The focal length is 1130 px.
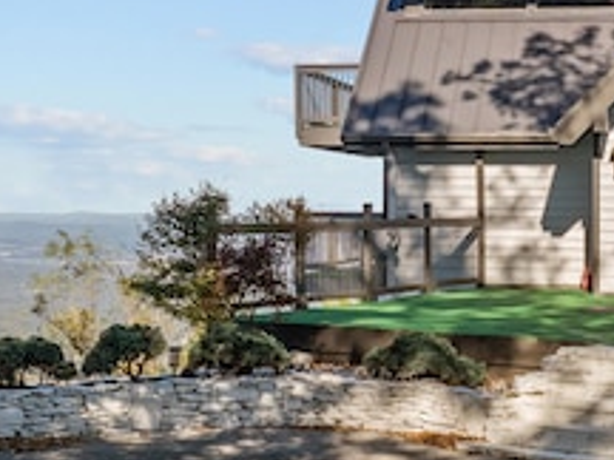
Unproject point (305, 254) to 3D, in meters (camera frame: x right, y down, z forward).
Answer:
(0.00, 0.29, 13.89)

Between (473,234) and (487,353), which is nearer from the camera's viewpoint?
(487,353)

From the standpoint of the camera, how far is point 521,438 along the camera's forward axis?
31.5 feet

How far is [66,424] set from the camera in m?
10.7

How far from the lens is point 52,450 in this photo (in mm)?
9975

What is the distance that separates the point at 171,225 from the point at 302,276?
1.86 metres

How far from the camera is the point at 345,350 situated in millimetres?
11909

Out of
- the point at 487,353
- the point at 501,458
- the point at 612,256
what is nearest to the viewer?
the point at 501,458

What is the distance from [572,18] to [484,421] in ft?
31.2

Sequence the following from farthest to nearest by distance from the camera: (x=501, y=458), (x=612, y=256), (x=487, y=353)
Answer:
(x=612, y=256) → (x=487, y=353) → (x=501, y=458)

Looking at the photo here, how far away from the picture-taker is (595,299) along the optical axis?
1488 cm

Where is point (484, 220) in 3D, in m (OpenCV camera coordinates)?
(2.69, -0.15, 16.89)

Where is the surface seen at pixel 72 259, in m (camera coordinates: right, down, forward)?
(-3.09, 0.38, 15.23)

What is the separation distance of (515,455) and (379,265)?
6.89 m

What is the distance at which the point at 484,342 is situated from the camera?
11.0 m

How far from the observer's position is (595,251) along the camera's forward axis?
51.8 ft

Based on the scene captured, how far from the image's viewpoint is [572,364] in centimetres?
1025

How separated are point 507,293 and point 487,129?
2.43 metres

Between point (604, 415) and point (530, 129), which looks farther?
point (530, 129)

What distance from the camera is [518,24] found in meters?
17.7

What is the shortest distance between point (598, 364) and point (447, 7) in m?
9.55

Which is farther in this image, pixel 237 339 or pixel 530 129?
pixel 530 129

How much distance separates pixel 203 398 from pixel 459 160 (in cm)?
738
